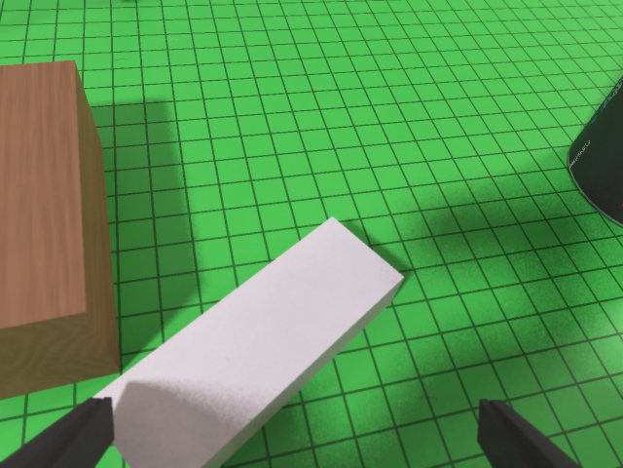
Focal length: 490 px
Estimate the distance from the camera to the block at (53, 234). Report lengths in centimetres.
~12.5 centimeters
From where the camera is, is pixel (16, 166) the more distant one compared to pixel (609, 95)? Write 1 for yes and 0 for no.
0
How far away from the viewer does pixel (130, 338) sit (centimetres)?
~15.2 centimeters
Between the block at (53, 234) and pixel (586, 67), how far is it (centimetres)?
~27.6 centimeters
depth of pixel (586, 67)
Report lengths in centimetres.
~27.0 centimeters
